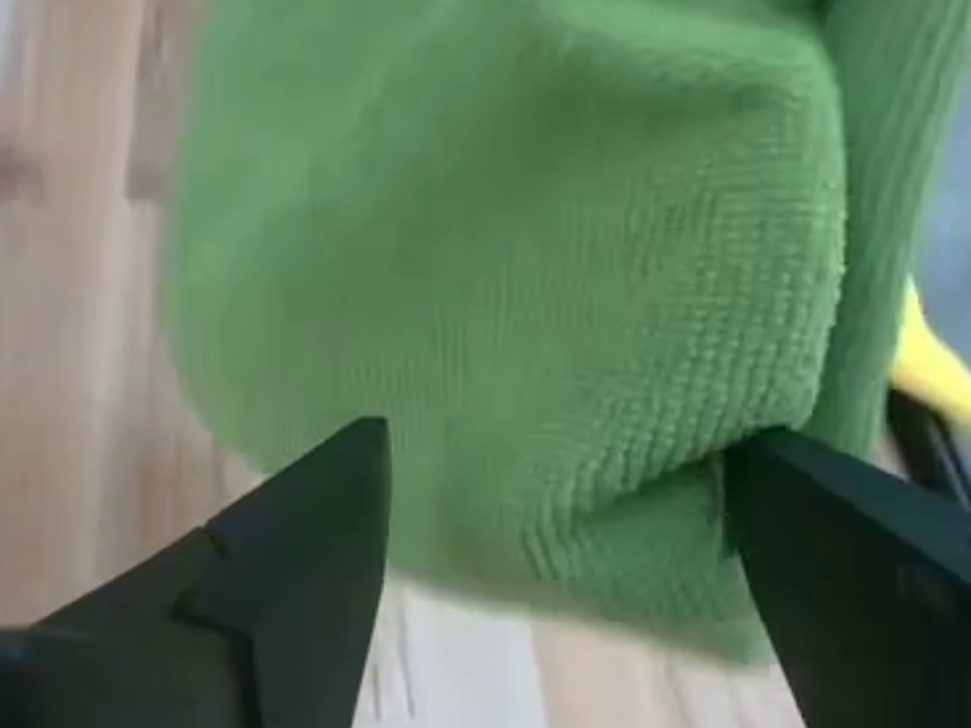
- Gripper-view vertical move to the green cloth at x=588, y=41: up
